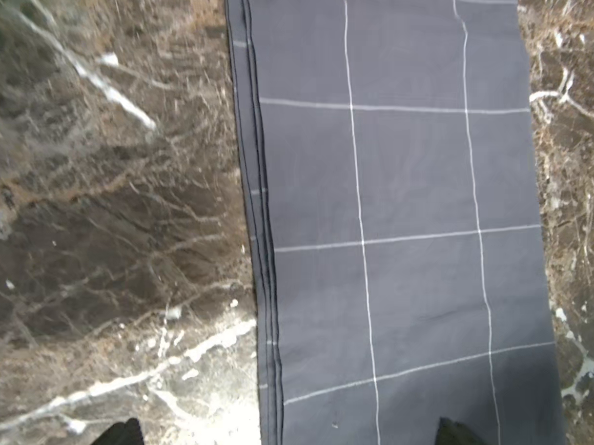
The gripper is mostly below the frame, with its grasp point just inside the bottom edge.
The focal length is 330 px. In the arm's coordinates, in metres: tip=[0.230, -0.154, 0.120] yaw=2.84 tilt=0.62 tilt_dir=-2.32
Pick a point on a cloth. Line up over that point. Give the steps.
Cloth: at (380, 60)
Going straight down, the gripper lands at: (242, 360)
Offset right in the image ≈ 0.092 m
Offset up in the image ≈ 0.188 m
Image right, in the arm's axes = (cos(yaw), sin(yaw)) = (cos(2.84), sin(2.84)) = (-0.955, 0.297)
Image up, in the arm's axes = (-sin(yaw), cos(yaw)) = (-0.297, -0.955)
Move = offset right × image right + offset up × image up = 0.092 × (-0.955, 0.297) + 0.188 × (-0.297, -0.955) = (-0.144, -0.152) m
New position = tip + move = (0.230, -0.154) + (-0.144, -0.152) = (0.086, -0.306) m
Distance to move = √((-0.144)² + (-0.152)²) = 0.209 m
Lined up before moving (within 0.02 m)? 0.209 ≥ 0.02, so no
